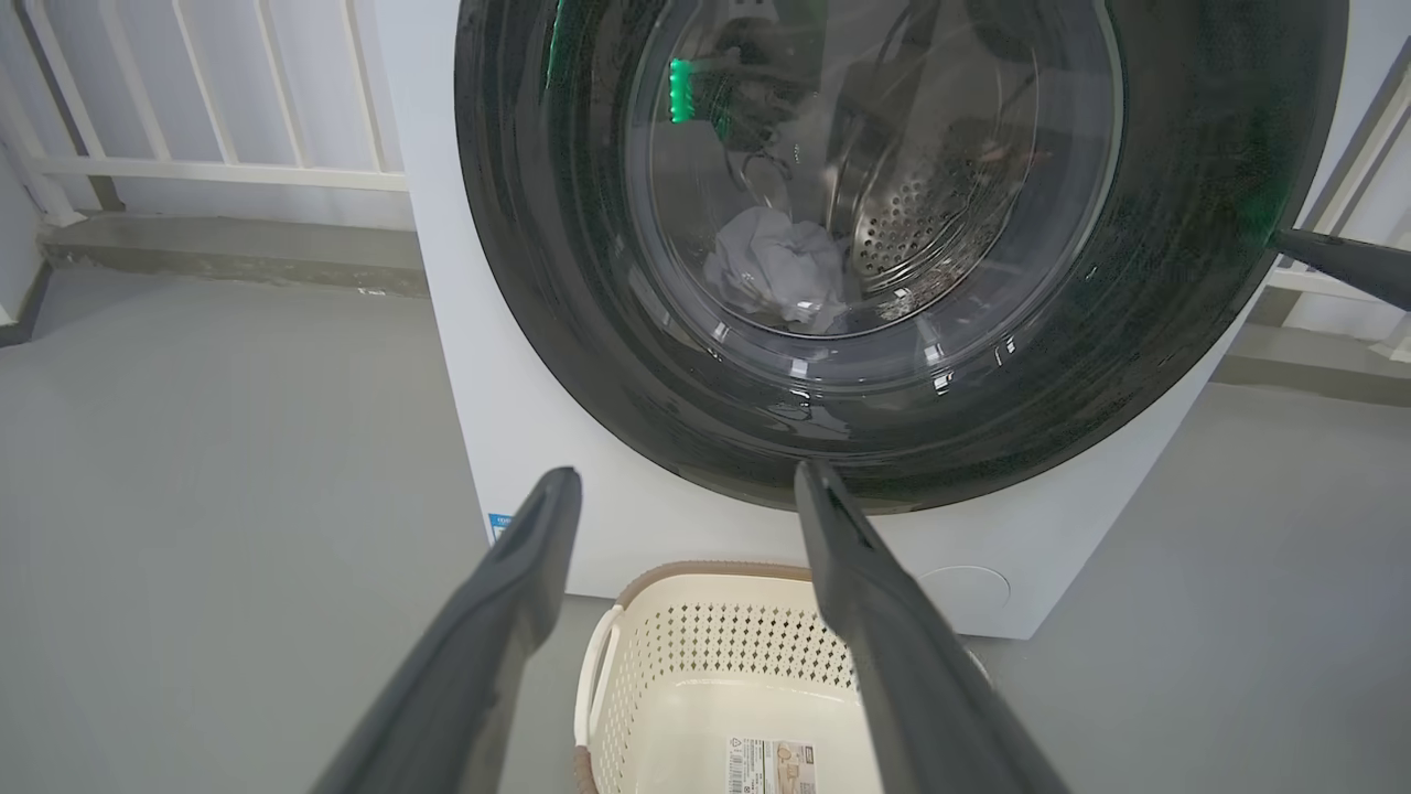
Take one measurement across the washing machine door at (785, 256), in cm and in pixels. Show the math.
Actual size ≈ 44.9 cm
Edges: (486, 256), (1274, 256)
Size in the image = 1274 − 486 = 788 px
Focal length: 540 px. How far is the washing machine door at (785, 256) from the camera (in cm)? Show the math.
Depth = focal length × actual size / size in the image = 540 × 44.9 / 788 = 30.8 cm
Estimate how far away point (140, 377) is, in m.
0.858
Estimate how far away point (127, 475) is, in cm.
67.4
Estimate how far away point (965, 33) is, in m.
0.294
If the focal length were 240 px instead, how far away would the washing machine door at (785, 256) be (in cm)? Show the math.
Depth = focal length × actual size / size in the image = 240 × 44.9 / 788 = 13.7 cm
